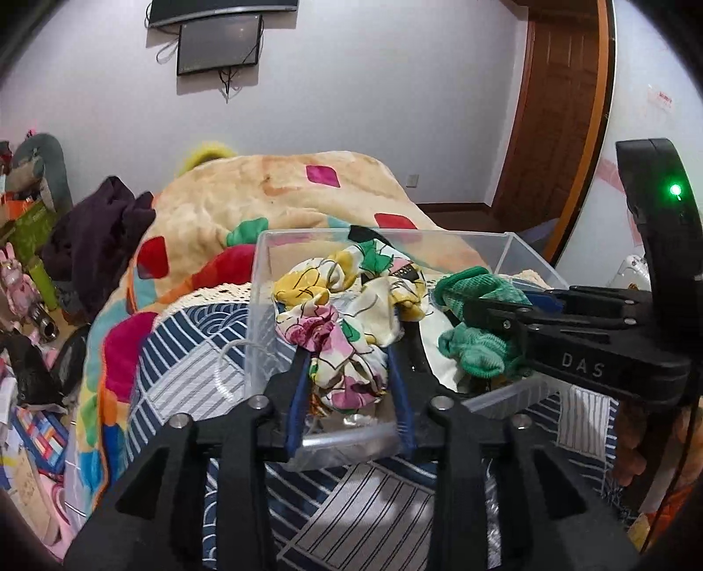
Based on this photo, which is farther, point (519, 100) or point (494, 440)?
point (519, 100)

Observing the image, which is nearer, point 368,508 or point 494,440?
point 494,440

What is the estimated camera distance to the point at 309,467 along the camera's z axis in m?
0.126

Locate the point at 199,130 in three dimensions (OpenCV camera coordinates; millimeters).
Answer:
(-754, -760, 1021)

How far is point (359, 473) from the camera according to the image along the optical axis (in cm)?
13.3

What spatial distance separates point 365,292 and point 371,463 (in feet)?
0.352

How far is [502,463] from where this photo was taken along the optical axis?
0.059 m

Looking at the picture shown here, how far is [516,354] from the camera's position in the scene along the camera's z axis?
0.372 ft

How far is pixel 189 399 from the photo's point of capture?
152 mm

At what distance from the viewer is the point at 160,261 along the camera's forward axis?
43.1 centimetres

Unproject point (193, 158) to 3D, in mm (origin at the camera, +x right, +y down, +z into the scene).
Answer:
(-798, -629, 1082)

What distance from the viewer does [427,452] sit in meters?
0.064

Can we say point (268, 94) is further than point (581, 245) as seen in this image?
Yes

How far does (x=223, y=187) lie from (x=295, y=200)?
0.610ft

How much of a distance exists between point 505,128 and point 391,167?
111.5 centimetres

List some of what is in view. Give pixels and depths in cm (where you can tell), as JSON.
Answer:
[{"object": "wooden door", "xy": [558, 110]}, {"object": "floral silk scarf", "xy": [346, 307], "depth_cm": 12.2}]

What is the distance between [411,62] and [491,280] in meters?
1.651

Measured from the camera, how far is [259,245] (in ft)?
0.589
